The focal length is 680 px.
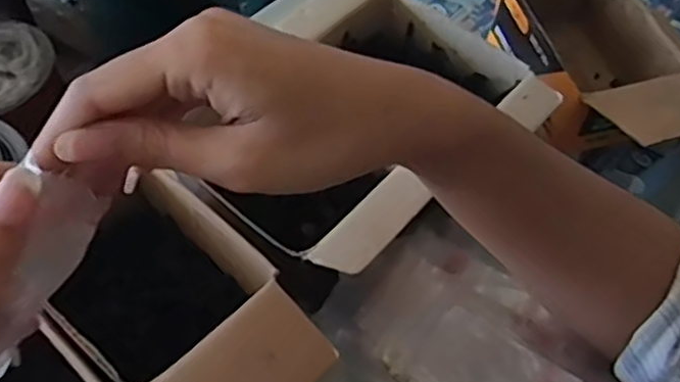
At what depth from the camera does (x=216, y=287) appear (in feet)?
1.25

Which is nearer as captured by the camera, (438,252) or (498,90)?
(438,252)

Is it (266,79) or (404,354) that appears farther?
(404,354)

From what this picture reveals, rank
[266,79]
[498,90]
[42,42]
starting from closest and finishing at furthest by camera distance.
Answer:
[266,79] → [498,90] → [42,42]

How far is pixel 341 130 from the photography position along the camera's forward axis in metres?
0.21

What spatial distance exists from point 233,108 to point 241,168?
19 millimetres

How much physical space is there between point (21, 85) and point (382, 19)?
101.3 cm

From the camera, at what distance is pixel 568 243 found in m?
0.28

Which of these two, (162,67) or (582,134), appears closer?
(162,67)

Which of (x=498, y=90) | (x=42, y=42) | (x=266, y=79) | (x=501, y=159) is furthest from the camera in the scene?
(x=42, y=42)

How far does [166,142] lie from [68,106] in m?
0.03

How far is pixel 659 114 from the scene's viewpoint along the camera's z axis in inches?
15.51

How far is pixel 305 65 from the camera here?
20.7 centimetres

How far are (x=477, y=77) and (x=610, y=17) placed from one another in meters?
0.14

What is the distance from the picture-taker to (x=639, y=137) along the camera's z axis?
1.271 ft

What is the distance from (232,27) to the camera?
208 millimetres

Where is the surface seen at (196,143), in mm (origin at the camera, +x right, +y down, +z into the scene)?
(-45, -15, 217)

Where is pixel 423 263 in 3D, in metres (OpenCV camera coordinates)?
(0.047, 0.040, 0.382)

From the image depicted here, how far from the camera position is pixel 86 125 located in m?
0.21

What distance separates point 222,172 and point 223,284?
17.5cm

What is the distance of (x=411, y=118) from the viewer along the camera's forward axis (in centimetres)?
22.3

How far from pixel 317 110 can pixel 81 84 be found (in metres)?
0.07

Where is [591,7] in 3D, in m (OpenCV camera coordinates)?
(0.196, -0.143, 0.507)
